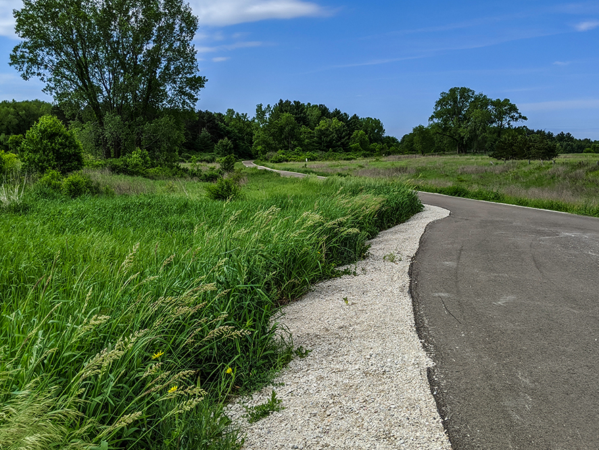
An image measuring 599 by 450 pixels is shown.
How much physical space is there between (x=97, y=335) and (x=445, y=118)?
8426 centimetres

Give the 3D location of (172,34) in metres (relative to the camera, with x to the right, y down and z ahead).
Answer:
(-9.73, -14.57, 31.47)

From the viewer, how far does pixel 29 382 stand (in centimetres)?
239

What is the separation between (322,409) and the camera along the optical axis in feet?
11.0

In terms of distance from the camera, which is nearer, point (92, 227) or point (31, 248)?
point (31, 248)

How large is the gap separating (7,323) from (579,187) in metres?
28.9

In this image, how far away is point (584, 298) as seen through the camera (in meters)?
5.71

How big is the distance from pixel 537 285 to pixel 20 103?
261ft

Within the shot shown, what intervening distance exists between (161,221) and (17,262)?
3637 millimetres

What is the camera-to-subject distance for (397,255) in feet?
26.8

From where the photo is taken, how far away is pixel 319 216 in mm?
6520

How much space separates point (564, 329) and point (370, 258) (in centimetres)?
372

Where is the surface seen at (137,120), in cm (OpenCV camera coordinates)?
(-1185, -769, 3038)

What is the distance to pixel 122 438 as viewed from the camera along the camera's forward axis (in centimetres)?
228

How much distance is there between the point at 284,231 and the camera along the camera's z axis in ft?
22.0

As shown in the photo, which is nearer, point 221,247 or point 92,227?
point 221,247

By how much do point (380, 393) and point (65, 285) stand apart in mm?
3250

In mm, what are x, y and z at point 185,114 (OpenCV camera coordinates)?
(-9466, -9176, 34440)

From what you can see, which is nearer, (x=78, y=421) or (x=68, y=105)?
(x=78, y=421)

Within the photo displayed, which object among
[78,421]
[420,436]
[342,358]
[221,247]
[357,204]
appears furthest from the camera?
[357,204]

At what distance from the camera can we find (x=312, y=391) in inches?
142

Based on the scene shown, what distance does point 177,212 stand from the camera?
9.80m

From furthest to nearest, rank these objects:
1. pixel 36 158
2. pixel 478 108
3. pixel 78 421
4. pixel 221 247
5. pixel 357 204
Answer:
pixel 478 108 > pixel 36 158 > pixel 357 204 > pixel 221 247 > pixel 78 421
